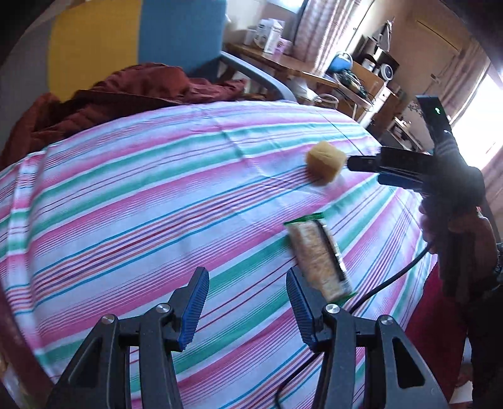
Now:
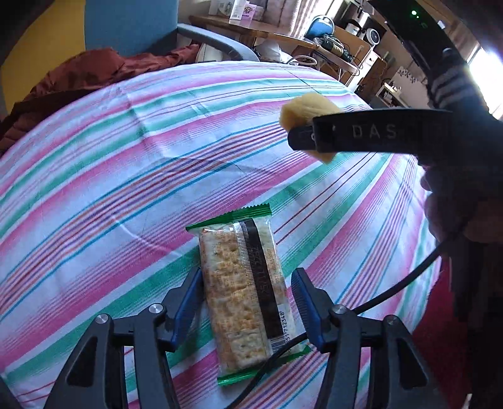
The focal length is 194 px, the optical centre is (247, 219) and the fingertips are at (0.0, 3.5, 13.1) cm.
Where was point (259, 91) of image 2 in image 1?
[307, 134]
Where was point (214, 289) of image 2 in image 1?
[308, 253]
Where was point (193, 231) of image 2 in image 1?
[287, 224]
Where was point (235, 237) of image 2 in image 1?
[313, 228]
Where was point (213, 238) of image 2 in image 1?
[303, 227]
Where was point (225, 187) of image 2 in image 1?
[301, 200]
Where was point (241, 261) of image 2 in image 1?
[319, 241]
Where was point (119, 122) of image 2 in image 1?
[216, 140]
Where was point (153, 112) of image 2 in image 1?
[242, 139]
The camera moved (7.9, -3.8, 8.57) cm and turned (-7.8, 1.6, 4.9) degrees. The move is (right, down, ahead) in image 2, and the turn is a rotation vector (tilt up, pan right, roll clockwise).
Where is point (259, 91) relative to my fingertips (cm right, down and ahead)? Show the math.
In image 1: (307, 134)
Lens distortion: too large to triangulate
Estimated depth ≈ 24.6 cm
Right of the camera ≈ 1.9 cm
Down from the camera ≈ -19.5 cm
From the fingertips = (right, down, depth) - fingertips = (1.9, -19.5, 24.6) - (0.0, 3.5, 13.1) = (1.9, -23.0, 11.5) cm
Between the fingers? no
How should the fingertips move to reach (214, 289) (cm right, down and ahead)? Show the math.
In image 1: (308, 253)
Lens distortion: too large to triangulate
Estimated depth ≈ 10.7 cm
Right of the camera ≈ -1.9 cm
Down from the camera ≈ 4.1 cm
From the fingertips = (right, down, depth) - fingertips = (-1.9, 4.1, 10.7) - (0.0, 3.5, 13.1) = (-1.9, 0.6, -2.4) cm
Between the fingers? yes
